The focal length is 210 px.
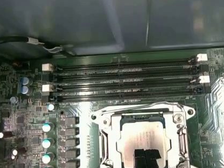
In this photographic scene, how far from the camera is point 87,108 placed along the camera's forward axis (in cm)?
21.6

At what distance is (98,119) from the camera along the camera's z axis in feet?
0.696

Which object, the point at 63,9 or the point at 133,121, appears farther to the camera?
the point at 133,121

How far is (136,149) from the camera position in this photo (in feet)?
0.605

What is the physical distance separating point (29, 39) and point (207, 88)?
0.160 m

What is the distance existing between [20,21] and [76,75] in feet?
0.265

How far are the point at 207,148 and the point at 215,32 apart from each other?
0.108 metres

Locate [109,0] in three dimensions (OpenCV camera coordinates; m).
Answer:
(-0.001, -0.048, 0.121)

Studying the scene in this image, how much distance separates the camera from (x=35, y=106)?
224 millimetres

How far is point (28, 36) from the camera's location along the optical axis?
0.597 ft

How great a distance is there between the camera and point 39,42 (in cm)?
19.0

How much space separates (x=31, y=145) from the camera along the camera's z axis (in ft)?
0.719

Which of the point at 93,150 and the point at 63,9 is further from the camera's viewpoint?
the point at 93,150

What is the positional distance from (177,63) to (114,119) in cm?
8.2

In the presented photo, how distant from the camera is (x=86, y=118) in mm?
215

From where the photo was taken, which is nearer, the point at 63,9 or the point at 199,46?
the point at 63,9

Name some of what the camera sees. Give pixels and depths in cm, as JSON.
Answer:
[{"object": "cpu cover", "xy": [104, 140], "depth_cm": 20.5}]

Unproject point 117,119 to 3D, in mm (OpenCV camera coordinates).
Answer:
(6, 33, 204)
